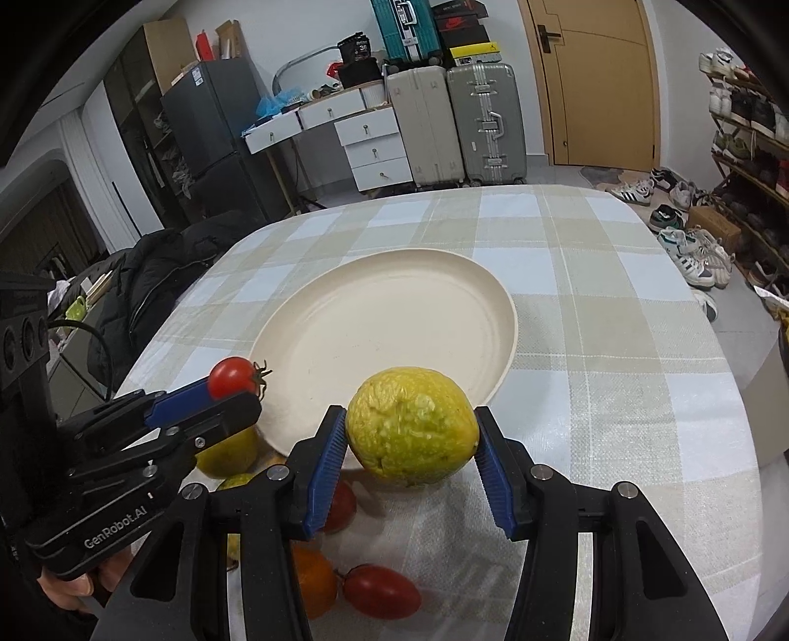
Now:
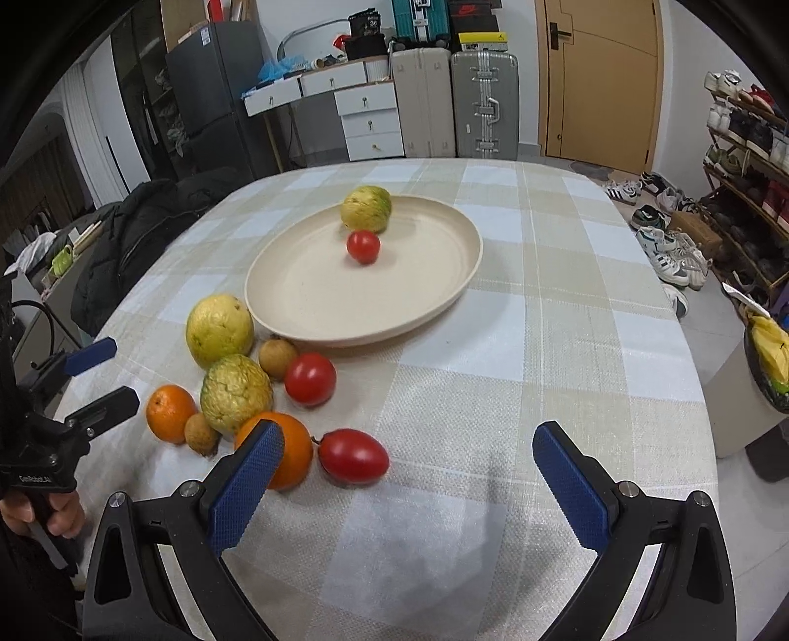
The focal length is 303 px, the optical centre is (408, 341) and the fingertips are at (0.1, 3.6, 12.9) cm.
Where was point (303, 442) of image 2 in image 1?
[325, 576]
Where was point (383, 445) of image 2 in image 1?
[412, 579]
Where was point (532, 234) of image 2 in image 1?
[567, 281]
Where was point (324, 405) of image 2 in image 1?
[346, 526]
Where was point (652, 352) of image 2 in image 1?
[705, 420]
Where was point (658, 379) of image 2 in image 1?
[712, 453]
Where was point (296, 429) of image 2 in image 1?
[317, 564]
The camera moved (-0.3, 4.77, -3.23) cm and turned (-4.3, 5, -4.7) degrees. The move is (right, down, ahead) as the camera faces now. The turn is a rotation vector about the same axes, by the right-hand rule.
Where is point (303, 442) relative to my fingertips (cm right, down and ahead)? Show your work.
Match in image 1: (325, 576)
Lens distortion: too large to triangulate
Depth ≈ 13.7 cm
Right of the camera ≈ -5.2 cm
Down from the camera ≈ 4.9 cm
From the fingertips = (right, down, depth) - fingertips = (-5.2, 4.9, 13.7) - (0.1, 3.6, 12.9) = (-5.3, 1.3, 0.8) cm
Between the fingers? no
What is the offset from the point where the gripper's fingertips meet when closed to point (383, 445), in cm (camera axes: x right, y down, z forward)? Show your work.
Match in image 1: (412, 579)
Lens distortion: too large to triangulate
Depth ≈ 15.6 cm
Right of the camera ≈ -1.4 cm
Down from the camera ≈ 5.6 cm
From the fingertips = (right, down, depth) - fingertips = (-1.4, 5.6, 15.6) - (0.1, 3.6, 12.9) = (-1.5, 2.0, 2.7) cm
Between the fingers? no
